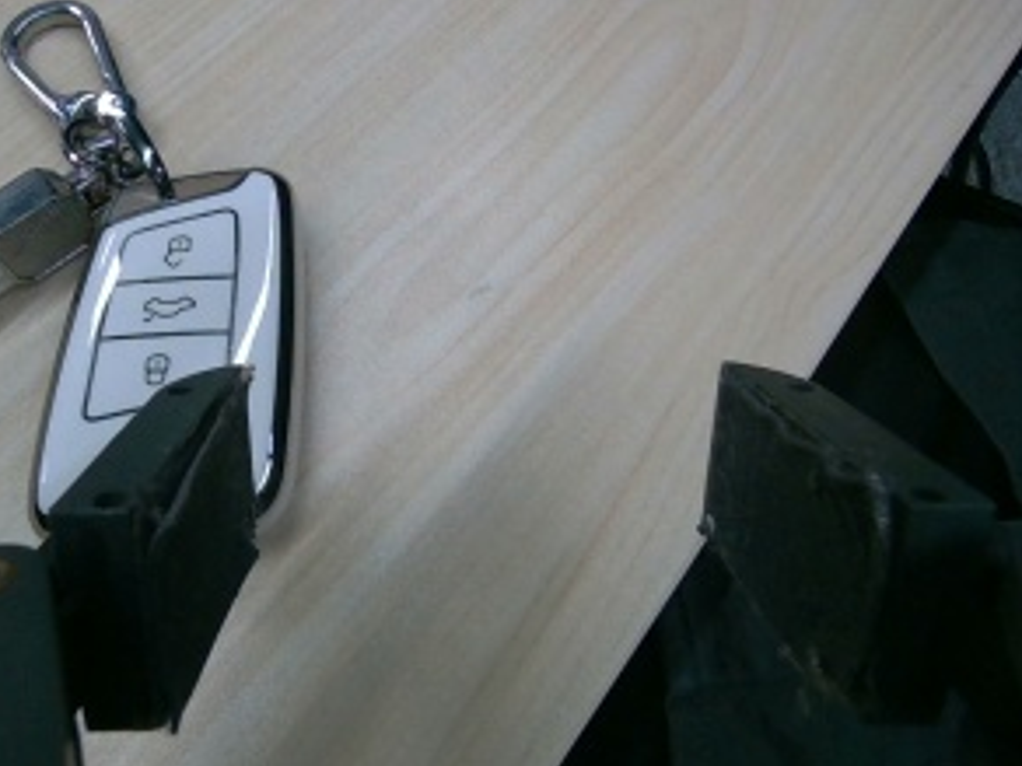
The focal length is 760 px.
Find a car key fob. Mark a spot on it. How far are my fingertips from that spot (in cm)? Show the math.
Where the fingertips would meet: pixel (488, 411), depth ~ 11.4 cm
Car key fob: pixel (183, 306), depth ~ 12.5 cm
Ahead = object depth - fingertip depth = 12.5 - 11.4 = 1.1 cm
Right of the fingertips ~ -4.9 cm
Down from the fingertips ~ -1.6 cm
Total distance = sqrt(ahead**2 + right**2 + down**2) = sqrt(1.1**2 + (-4.9)**2 + (-1.6)**2) = 5.3 cm
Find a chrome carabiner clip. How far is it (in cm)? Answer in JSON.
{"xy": [110, 152], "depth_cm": 14.5}
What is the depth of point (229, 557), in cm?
8.7
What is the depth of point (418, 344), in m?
0.140
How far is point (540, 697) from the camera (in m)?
0.118
